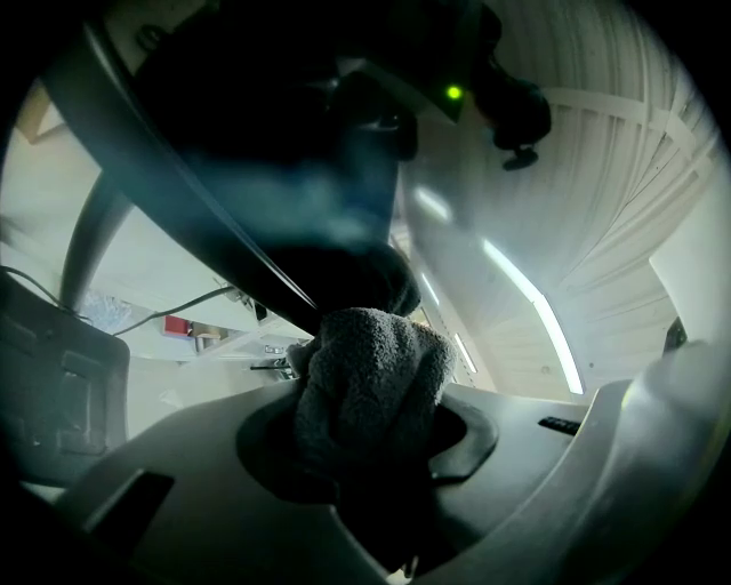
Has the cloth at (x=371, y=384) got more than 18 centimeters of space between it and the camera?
Nope

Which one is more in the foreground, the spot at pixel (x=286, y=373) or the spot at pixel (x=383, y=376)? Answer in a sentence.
I'd say the spot at pixel (x=383, y=376).

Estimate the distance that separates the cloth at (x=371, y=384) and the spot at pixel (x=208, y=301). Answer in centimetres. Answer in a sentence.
My estimate is 59.6 centimeters.

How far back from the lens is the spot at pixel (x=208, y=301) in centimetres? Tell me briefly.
Roughly 42.5 centimeters.

